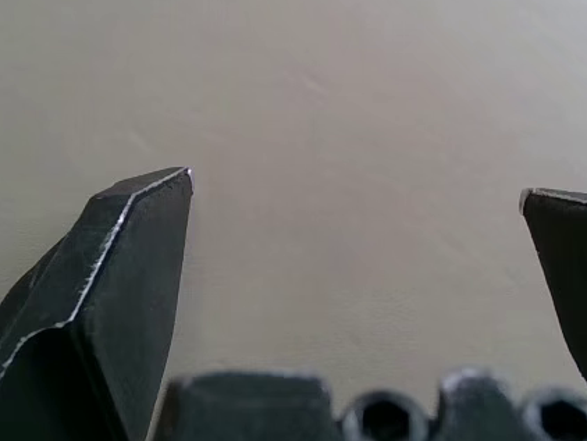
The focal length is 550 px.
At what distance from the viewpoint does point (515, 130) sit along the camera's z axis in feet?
0.470

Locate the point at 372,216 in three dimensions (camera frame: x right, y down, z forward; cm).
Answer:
(1.8, -0.1, 12.3)

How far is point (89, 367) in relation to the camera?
0.202 ft

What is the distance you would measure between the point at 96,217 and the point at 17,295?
0.014 meters

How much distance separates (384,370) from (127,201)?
0.210 feet

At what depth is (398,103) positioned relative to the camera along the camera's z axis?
136 mm

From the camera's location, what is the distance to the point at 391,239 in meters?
0.122

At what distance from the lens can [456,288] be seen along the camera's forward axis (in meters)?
0.121

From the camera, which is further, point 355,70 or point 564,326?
point 355,70

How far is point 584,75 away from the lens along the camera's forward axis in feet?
0.514

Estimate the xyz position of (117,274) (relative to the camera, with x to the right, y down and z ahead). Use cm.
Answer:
(-2.1, 0.6, 6.7)

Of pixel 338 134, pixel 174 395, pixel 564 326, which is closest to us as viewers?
pixel 174 395

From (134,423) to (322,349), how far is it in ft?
0.154

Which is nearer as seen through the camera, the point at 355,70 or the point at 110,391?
the point at 110,391

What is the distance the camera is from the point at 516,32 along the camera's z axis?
0.156 m

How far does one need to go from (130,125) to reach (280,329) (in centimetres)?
5.2

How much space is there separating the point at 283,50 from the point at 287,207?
0.135 ft

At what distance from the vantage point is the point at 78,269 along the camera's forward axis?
6.5cm

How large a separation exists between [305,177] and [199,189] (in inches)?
0.93

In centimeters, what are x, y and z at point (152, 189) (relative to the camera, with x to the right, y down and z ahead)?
(-2.1, -0.5, 8.4)

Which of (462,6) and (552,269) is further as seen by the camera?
(462,6)

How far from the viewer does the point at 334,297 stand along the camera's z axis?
0.114m

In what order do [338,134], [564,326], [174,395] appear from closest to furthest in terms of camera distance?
[174,395] → [564,326] → [338,134]
